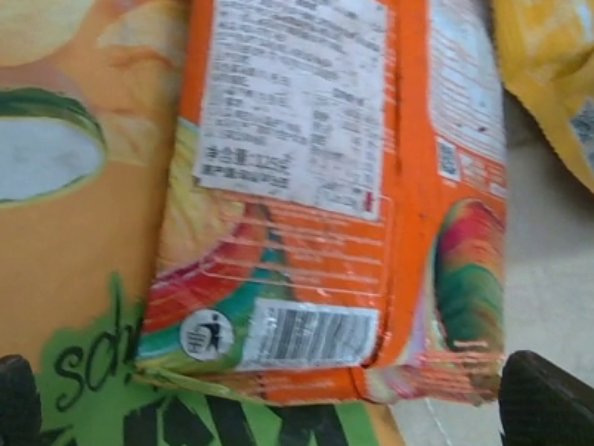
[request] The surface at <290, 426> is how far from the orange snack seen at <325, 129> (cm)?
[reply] 7.2 centimetres.
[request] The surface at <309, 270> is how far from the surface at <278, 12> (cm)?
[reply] 6.1 centimetres.
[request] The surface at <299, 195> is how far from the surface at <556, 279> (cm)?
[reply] 15.3 centimetres.
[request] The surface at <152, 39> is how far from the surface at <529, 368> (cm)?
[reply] 9.9 centimetres.
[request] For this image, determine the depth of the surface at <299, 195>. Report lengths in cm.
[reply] 13.2 centimetres.
